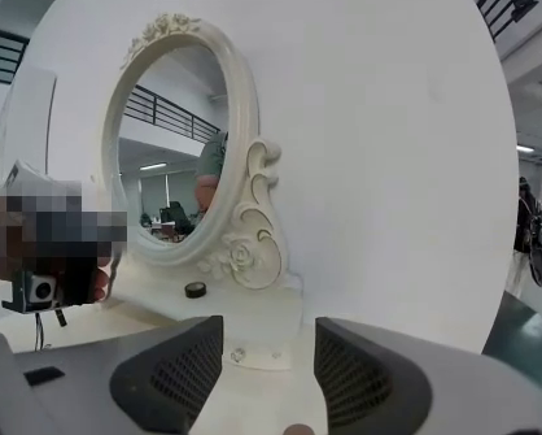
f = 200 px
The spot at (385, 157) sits 33.7 cm from the camera.
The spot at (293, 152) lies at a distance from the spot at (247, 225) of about 17.5 cm.
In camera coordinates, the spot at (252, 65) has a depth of 36.5 cm.
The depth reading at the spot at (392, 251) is 35.3 cm.
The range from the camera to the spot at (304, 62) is 34.3 cm.
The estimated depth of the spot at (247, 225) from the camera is 40.5 cm.
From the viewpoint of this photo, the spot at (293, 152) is 37.4 cm away.
